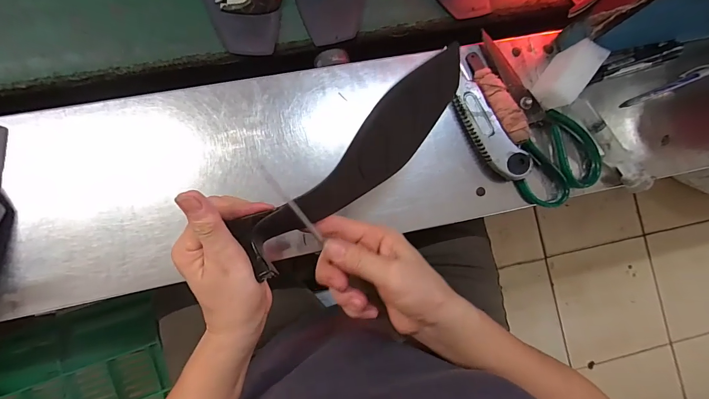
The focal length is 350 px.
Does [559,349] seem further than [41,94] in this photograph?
Yes

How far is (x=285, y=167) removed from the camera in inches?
14.76

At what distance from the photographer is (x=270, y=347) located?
0.410 metres

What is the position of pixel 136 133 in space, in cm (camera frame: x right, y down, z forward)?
(-22.3, -6.7, 35.8)

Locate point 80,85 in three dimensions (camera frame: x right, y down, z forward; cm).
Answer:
(-29.6, -12.4, 38.1)

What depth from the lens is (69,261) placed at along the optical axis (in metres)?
0.346

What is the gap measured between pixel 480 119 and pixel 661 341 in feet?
4.907

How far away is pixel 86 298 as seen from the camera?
0.344 meters

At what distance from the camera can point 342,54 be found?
0.414 meters

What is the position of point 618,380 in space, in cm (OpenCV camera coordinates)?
(100.4, 69.1, 133.9)

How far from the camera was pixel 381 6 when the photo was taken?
418mm

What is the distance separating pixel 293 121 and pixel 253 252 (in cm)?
16.6

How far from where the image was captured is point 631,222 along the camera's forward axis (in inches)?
53.29

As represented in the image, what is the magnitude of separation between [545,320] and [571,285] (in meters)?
0.186

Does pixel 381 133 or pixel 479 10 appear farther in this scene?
pixel 479 10

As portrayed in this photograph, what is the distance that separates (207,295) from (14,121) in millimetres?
289

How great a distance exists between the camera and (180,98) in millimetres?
371

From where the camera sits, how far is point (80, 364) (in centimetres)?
54.4

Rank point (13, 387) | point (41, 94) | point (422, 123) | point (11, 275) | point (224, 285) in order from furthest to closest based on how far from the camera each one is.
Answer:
point (13, 387), point (41, 94), point (11, 275), point (422, 123), point (224, 285)

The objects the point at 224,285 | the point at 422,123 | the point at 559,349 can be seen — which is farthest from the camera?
the point at 559,349

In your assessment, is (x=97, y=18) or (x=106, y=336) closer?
(x=97, y=18)

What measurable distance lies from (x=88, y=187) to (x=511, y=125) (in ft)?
1.448

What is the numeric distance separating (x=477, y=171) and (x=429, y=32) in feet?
0.570
